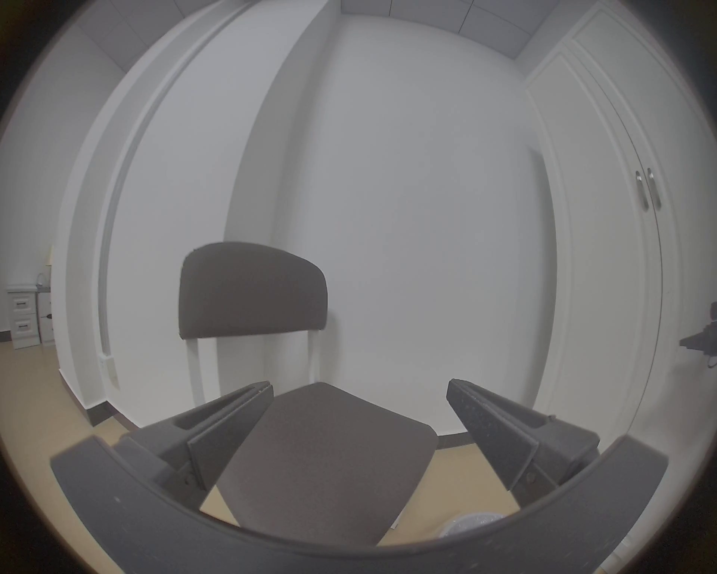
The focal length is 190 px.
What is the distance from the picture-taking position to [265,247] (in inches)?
17.02

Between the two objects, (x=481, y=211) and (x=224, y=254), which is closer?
(x=224, y=254)

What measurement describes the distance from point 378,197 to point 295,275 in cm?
43.8

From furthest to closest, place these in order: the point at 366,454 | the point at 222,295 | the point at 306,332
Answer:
the point at 306,332 → the point at 222,295 → the point at 366,454

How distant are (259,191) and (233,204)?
0.144m

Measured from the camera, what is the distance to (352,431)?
0.336m

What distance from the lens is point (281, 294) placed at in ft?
1.475

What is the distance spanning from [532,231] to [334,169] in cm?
95.0

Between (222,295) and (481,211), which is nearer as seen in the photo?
(222,295)

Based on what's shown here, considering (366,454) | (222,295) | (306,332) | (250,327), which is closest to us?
(366,454)

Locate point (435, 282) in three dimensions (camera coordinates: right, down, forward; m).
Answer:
(0.291, -0.023, 0.704)

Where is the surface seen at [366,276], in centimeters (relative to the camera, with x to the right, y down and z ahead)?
(3.2, -4.4, 69.3)

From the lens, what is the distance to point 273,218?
0.650 metres

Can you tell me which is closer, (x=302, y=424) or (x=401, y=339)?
(x=302, y=424)

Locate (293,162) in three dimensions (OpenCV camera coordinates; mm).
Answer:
(-255, -499, 668)

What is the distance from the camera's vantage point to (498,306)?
28.27 inches

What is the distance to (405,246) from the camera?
0.696 metres

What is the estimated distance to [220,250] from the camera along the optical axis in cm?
33.4

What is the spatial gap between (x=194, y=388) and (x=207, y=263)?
245 millimetres

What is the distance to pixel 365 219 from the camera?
0.687 meters

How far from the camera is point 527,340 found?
730 mm

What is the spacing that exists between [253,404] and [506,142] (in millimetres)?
1308

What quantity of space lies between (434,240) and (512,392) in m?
0.853
